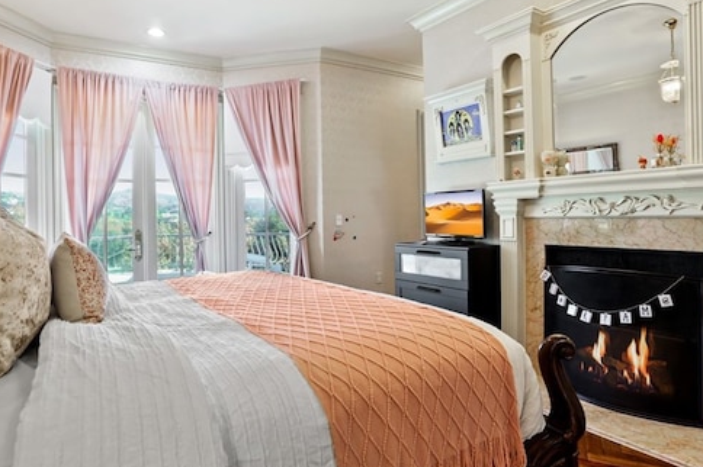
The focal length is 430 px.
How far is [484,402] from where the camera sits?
1323mm

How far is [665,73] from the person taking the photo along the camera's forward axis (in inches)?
99.4

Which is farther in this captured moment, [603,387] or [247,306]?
[603,387]

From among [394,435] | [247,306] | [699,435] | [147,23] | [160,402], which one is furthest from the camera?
[147,23]

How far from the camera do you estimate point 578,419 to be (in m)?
1.55

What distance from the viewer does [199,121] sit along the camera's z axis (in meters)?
4.25

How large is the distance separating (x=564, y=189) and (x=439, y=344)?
1996mm

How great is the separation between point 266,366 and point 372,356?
0.30 metres

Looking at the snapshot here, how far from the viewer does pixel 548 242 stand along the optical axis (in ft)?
10.1

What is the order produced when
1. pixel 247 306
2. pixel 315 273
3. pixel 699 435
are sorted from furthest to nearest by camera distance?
pixel 315 273 → pixel 699 435 → pixel 247 306

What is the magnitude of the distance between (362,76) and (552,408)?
3873 mm

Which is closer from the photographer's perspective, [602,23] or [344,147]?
[602,23]

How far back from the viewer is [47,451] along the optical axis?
0.69 meters

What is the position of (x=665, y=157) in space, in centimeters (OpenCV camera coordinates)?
(172, -42, 249)

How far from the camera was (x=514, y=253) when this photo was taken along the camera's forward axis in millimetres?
3190

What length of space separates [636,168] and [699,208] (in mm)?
387

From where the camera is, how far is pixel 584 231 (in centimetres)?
288

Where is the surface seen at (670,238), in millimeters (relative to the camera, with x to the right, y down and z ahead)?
(1749, 22, 2516)

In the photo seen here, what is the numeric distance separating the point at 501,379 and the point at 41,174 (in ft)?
13.3

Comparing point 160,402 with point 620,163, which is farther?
point 620,163

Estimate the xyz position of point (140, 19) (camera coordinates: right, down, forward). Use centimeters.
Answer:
(-180, -183, 349)

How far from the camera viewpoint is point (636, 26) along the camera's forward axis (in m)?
2.65

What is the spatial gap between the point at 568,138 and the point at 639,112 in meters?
0.43
